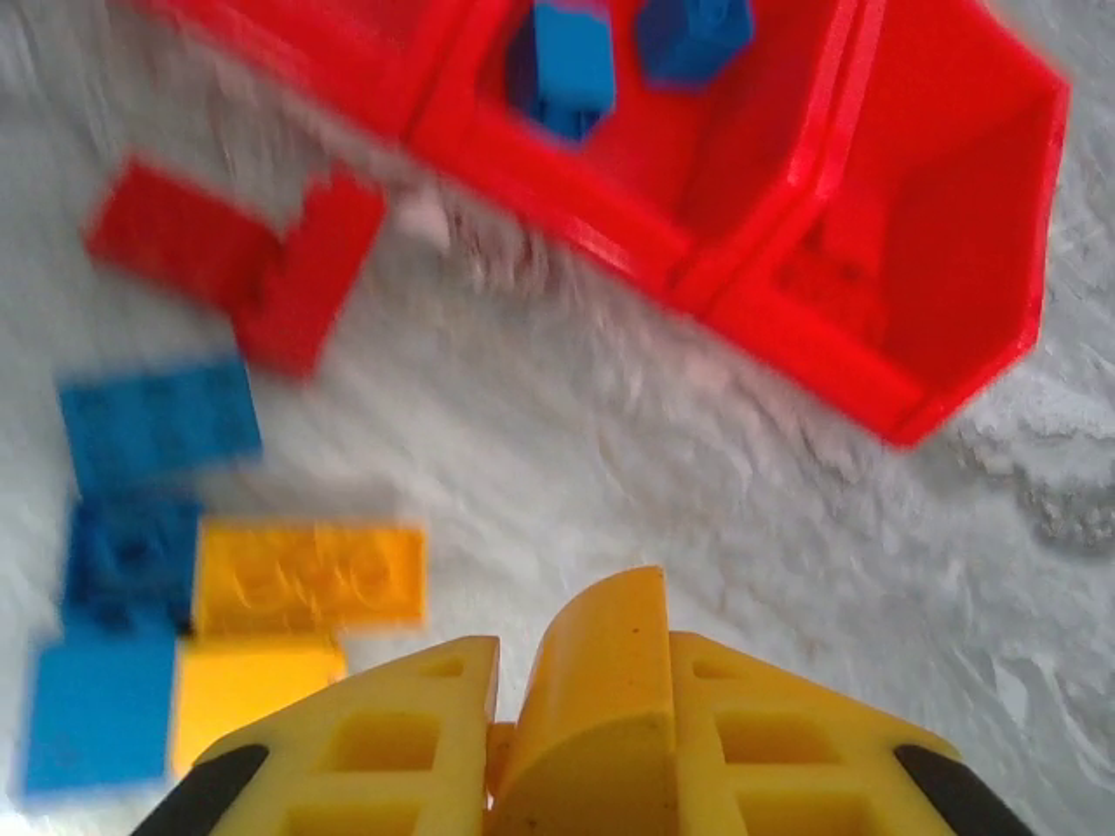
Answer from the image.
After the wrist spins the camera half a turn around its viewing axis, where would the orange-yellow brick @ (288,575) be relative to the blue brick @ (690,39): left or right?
right
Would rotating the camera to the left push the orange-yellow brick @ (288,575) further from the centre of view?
no
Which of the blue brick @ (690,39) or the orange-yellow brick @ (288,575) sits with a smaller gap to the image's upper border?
the blue brick
